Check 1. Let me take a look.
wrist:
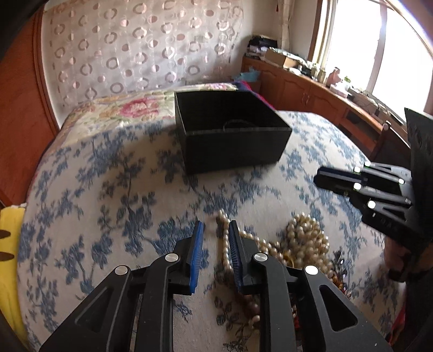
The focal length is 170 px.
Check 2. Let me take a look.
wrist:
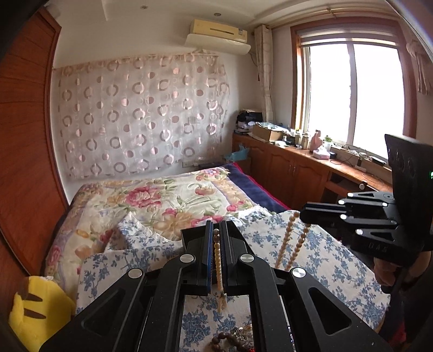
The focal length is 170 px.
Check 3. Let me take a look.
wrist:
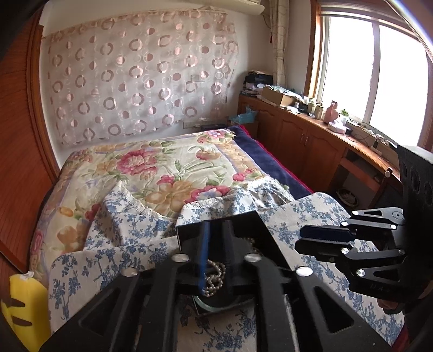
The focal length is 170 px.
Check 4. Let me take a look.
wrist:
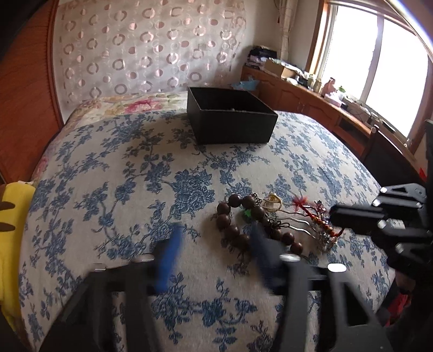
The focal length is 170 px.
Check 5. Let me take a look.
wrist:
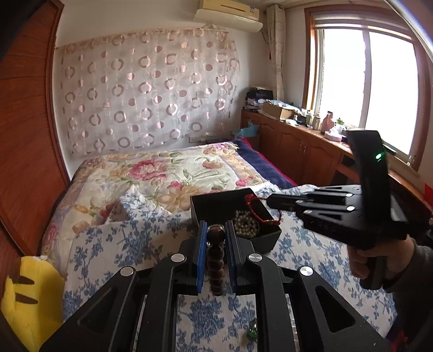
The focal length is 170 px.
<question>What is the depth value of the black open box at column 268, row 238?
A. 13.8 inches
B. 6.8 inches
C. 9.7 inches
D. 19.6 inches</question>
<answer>C.</answer>
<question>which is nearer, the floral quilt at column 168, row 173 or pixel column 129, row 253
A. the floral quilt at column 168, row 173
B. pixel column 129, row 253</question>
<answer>B.</answer>
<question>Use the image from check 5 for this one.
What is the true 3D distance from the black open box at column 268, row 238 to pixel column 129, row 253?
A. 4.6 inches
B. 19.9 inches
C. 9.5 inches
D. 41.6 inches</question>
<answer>C.</answer>
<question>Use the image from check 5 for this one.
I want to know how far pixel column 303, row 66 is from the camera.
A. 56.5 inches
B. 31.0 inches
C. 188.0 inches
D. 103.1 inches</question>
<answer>A.</answer>
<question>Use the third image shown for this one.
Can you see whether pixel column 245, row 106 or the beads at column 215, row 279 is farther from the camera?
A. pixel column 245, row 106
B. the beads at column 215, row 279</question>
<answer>A.</answer>
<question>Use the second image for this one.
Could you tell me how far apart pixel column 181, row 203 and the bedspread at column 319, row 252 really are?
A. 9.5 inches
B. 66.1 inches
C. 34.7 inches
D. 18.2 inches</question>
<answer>C.</answer>
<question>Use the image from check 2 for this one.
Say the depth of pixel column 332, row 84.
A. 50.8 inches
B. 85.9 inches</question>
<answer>A.</answer>
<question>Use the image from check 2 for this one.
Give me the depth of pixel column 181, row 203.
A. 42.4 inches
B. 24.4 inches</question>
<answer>A.</answer>
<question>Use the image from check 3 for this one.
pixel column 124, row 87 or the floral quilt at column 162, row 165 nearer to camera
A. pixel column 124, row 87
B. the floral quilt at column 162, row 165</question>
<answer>B.</answer>
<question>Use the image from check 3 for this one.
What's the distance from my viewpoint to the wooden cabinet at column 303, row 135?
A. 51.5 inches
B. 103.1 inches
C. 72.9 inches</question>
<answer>A.</answer>
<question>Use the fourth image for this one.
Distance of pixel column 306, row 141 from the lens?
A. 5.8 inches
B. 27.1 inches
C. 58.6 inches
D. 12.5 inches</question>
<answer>D.</answer>
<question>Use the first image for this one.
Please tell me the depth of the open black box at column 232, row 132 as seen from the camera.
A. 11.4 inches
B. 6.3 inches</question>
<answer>B.</answer>
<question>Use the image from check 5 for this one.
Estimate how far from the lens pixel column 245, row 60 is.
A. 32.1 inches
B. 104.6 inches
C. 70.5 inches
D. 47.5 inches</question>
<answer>C.</answer>
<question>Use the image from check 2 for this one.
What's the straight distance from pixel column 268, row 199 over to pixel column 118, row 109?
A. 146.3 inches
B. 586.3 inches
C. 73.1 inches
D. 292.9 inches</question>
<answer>C.</answer>
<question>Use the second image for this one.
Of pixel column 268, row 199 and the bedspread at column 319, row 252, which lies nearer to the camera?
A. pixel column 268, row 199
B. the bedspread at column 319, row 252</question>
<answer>B.</answer>
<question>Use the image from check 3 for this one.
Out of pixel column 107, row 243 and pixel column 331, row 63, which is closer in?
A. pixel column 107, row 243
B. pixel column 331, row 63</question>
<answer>A.</answer>
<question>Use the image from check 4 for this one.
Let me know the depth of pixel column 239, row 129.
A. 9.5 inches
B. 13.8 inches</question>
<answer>A.</answer>
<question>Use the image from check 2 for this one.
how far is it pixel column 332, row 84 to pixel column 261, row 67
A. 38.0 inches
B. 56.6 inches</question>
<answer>A.</answer>
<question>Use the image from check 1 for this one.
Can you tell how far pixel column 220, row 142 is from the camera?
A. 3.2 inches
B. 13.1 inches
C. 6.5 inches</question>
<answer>C.</answer>
